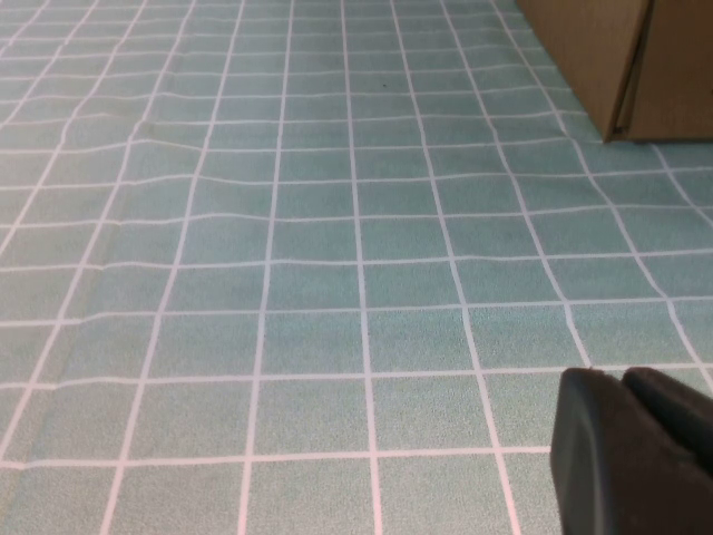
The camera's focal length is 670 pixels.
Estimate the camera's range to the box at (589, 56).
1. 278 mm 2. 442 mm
2
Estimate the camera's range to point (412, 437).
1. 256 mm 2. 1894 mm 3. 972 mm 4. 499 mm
1
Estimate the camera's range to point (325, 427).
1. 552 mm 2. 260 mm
2
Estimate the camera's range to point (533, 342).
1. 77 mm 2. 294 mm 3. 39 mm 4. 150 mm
2
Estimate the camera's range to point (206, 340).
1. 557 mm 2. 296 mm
2
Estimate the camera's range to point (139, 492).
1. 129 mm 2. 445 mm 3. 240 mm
3
